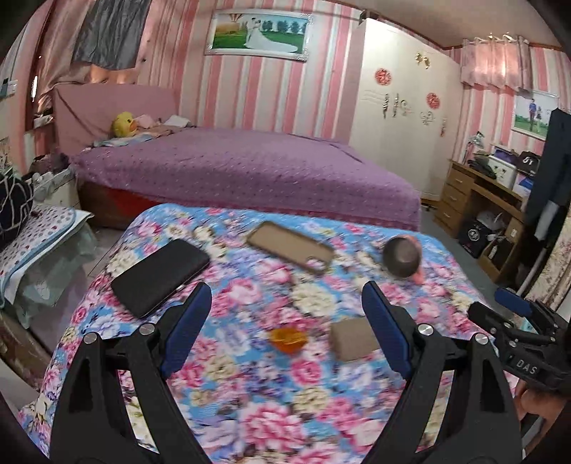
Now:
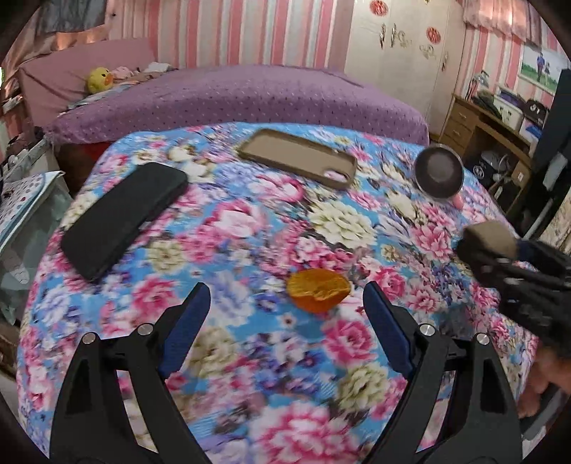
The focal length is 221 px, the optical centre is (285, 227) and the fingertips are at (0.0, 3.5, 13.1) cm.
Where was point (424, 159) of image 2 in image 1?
[389, 248]
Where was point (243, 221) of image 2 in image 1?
[247, 293]
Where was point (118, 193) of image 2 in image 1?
[157, 257]
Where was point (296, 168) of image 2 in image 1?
[287, 257]
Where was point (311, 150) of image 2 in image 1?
[300, 242]
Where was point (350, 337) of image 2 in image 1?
[307, 369]
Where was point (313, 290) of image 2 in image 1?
[285, 339]
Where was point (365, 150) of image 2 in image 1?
[344, 240]
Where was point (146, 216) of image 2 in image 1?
[181, 280]
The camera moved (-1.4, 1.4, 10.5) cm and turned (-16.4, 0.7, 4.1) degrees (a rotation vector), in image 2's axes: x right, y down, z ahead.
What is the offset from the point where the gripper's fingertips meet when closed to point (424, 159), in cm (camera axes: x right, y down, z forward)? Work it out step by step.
Same point in image 1: (389, 248)
Lens distortion: too large to triangulate
Depth ~ 25.4 cm
Right of the camera ~ 19.5 cm
Down from the camera ~ -9.6 cm
Offset = (right, down, depth) - fingertips = (19.5, -9.6, 25.4) - (0.0, 3.5, 13.1) = (19.5, -13.1, 12.3) cm
Between the fingers? no
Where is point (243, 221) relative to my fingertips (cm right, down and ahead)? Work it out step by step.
Same point in image 1: (247, 293)
Lens distortion: small
Corrected for the turn = (247, 293) rotated by (16.4, -0.7, -4.1) degrees = (248, 230)
Parallax in y = 230 - 221 = 9 px, too small to triangulate
Depth ~ 19.3 cm
Right of the camera = (x - centre x) * depth / focal length = (243 - 285) * 19.3 / 221 = -3.7 cm
Down from the camera = (y - centre y) * depth / focal length = (221 - 227) * 19.3 / 221 = -0.5 cm
Offset = (right, down, depth) - fingertips = (-3.7, -0.5, 19.3) - (0.0, 3.5, 13.1) = (-3.7, -4.0, 6.2) cm
Between the fingers? no
